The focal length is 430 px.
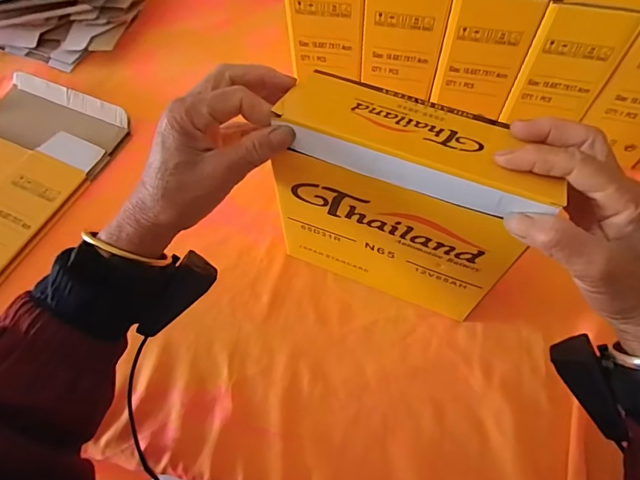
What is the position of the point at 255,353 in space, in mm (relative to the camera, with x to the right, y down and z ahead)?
(-61, 107, 404)

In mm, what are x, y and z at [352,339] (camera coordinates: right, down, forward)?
(30, 94, 408)

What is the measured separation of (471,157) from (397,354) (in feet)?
0.677

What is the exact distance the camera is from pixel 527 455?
0.350 meters

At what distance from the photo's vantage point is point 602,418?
11.89 inches

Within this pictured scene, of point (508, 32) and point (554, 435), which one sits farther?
point (508, 32)

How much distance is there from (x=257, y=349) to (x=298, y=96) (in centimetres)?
23.5

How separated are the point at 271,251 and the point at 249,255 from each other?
0.080ft

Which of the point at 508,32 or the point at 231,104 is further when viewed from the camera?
the point at 508,32

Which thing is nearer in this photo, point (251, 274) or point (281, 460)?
point (281, 460)

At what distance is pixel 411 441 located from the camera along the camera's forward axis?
0.363m

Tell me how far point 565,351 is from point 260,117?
0.271 metres

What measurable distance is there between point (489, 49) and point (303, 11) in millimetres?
190

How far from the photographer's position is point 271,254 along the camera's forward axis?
453 mm

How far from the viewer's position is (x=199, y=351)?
40.4 cm

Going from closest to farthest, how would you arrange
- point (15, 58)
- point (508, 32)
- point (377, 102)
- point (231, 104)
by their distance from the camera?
1. point (231, 104)
2. point (377, 102)
3. point (508, 32)
4. point (15, 58)

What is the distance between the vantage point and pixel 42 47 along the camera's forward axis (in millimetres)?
600

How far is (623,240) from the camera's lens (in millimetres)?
241

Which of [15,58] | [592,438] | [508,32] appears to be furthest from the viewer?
[15,58]

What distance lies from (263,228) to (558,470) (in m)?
0.344

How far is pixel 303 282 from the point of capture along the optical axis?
17.31 inches

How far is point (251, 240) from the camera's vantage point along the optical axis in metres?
0.463

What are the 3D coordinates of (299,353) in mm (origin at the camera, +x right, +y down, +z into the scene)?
(-19, 106, 402)
